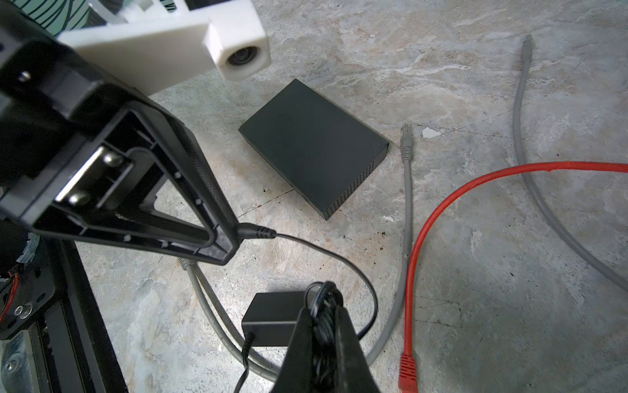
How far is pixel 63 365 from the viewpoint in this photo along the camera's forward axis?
0.744 feet

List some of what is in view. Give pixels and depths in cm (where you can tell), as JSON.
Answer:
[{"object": "adapter", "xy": [271, 314], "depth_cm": 18.3}, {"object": "bunched cord", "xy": [321, 294]}]

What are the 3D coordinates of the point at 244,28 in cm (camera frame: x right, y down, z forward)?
(-3.9, -7.7, 11.0)

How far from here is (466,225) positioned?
21.6cm

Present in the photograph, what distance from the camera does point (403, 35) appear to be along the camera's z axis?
0.333m

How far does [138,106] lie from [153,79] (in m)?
0.031

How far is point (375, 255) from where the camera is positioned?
21.9 centimetres

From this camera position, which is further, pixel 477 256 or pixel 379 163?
pixel 379 163

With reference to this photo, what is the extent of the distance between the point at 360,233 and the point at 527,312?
5.78 inches

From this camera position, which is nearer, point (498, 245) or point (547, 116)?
point (498, 245)

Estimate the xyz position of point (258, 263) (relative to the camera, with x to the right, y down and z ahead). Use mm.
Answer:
(-68, 70, 236)

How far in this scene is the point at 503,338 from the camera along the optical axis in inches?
6.98

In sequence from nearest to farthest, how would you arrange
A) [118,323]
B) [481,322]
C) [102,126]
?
[102,126]
[481,322]
[118,323]

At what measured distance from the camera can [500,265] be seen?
0.198 meters

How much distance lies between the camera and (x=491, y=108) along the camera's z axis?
26.0 cm

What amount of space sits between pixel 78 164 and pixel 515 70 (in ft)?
1.347

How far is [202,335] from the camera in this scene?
217 millimetres
